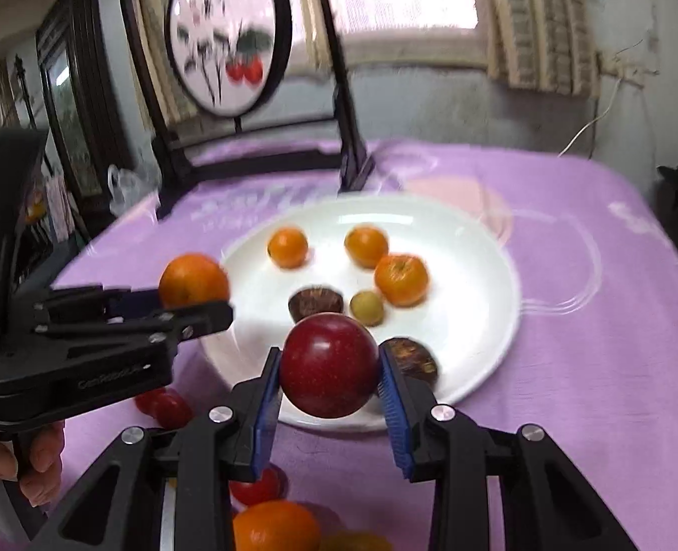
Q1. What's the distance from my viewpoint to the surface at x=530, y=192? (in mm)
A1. 312 millimetres

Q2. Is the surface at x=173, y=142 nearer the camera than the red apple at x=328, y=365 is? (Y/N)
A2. N

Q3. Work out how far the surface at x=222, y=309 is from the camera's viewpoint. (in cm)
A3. 15.7 centimetres

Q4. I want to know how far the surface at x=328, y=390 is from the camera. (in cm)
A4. 9.4 centimetres

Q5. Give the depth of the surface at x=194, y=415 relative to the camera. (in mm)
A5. 192 millimetres

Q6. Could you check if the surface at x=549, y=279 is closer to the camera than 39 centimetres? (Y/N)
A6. Y

